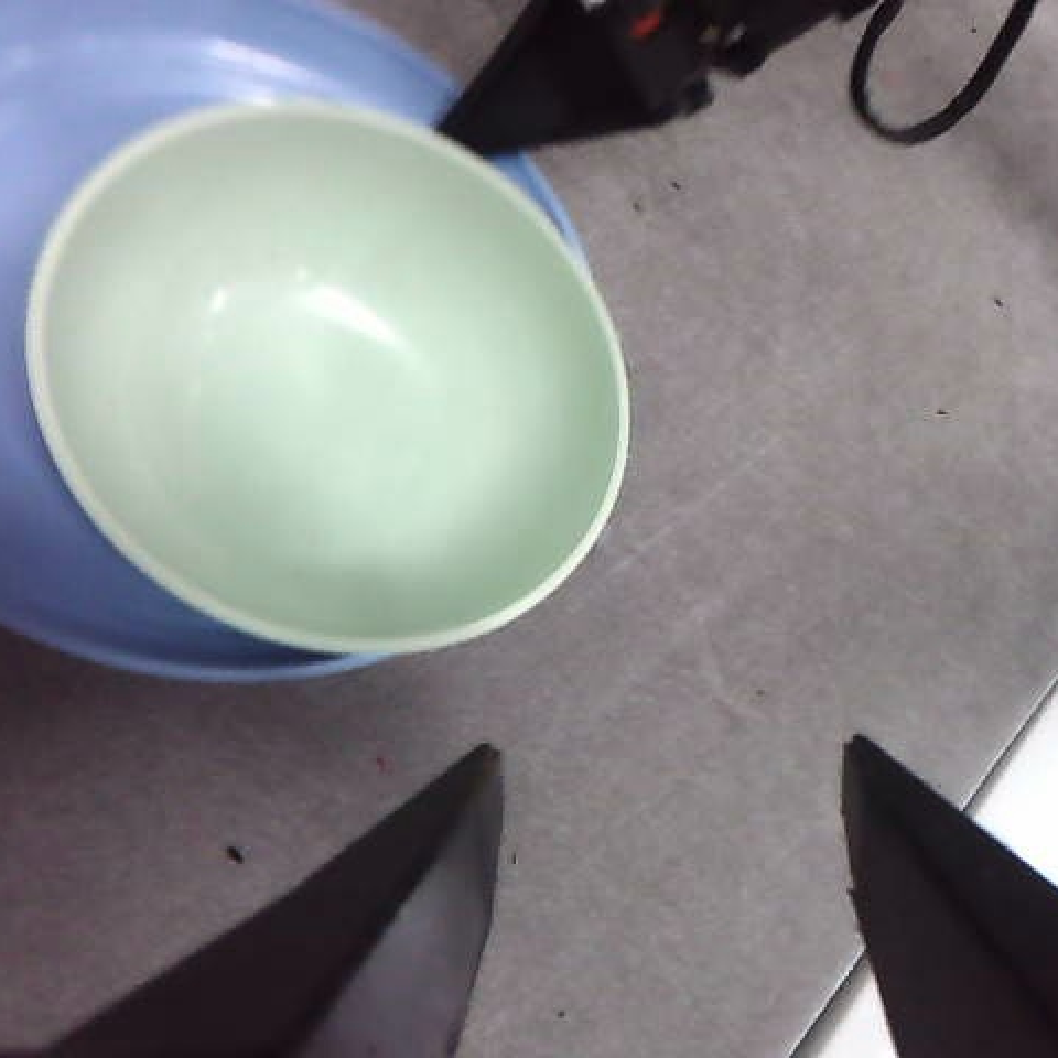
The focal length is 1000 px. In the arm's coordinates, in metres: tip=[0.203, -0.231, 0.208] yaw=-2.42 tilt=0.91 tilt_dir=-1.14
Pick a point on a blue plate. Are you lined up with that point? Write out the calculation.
Blue plate: pixel (65, 78)
Spot straight below the gripper: (449, 945)
Offset right in the picture ≈ -0.136 m
Offset up in the picture ≈ 0.203 m
Picture right, in the arm's axes = (cos(yaw), sin(yaw)) = (cos(-2.42), sin(-2.42)) = (-0.751, -0.661)
Picture up, in the arm's axes = (-sin(yaw), cos(yaw)) = (0.661, -0.751)
Move = offset right × picture right + offset up × picture up = -0.136 × (-0.751, -0.661) + 0.203 × (0.661, -0.751) = (0.236, -0.063) m
Target = tip + move = (0.203, -0.231) + (0.236, -0.063) = (0.439, -0.294) m
Distance to move = √(0.236² + (-0.063)²) = 0.244 m
Lined up (within 0.02 m)? 0.244 ≥ 0.02, so no
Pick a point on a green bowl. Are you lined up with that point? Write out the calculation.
Green bowl: pixel (329, 369)
Spot straight below the gripper: (449, 945)
Offset right in the picture ≈ -0.057 m
Offset up in the picture ≈ 0.146 m
Picture right, in the arm's axes = (cos(yaw), sin(yaw)) = (cos(-2.42), sin(-2.42)) = (-0.751, -0.661)
Picture up, in the arm's axes = (-sin(yaw), cos(yaw)) = (0.661, -0.751)
Move = offset right × picture right + offset up × picture up = -0.057 × (-0.751, -0.661) + 0.146 × (0.661, -0.751) = (0.139, -0.072) m
Target = tip + move = (0.203, -0.231) + (0.139, -0.072) = (0.342, -0.303) m
Distance to move = √(0.139² + (-0.072)²) = 0.157 m
Lined up (within 0.02 m)? 0.157 ≥ 0.02, so no
